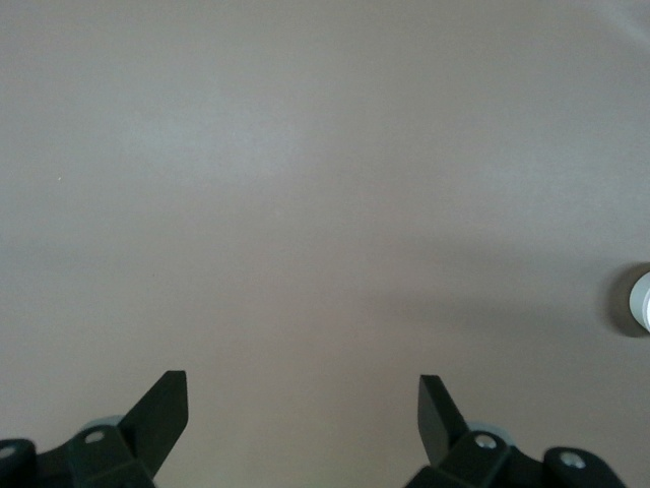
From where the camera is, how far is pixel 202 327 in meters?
0.637

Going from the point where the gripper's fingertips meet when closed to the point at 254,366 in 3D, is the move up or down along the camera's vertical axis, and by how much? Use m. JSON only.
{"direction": "down", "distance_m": 0.130}

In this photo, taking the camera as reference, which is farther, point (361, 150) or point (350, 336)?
point (350, 336)

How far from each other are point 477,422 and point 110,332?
2.032 ft

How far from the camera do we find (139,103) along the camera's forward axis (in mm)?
594

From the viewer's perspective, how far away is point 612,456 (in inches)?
24.87

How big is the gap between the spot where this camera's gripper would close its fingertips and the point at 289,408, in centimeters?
52.7

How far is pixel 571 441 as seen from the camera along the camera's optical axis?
633 mm

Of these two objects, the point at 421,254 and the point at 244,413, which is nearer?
the point at 421,254

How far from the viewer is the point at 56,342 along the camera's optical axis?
650 mm

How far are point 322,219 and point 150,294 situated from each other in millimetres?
303

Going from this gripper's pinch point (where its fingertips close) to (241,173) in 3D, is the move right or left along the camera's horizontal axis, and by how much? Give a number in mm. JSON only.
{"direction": "left", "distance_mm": 123}

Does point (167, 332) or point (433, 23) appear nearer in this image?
point (433, 23)

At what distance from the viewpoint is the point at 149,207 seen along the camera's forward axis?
2.015 feet

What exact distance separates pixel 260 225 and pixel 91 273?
28.9 centimetres

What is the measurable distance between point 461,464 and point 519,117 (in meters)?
0.592

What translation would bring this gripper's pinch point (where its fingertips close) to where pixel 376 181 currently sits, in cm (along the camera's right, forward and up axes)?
(8.3, 43.1, 16.3)

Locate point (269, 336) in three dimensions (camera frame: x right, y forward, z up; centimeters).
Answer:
(-9.4, 63.4, -14.1)

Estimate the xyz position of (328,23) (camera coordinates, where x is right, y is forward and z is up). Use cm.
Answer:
(0.1, 56.8, 32.6)

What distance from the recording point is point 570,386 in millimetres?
623

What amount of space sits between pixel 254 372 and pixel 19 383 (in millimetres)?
404

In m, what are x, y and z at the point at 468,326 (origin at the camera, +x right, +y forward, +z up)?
(0.221, 0.618, -0.123)

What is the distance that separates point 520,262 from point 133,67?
65.8 cm

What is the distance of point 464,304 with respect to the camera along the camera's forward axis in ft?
2.016

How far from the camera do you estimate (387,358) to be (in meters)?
0.630
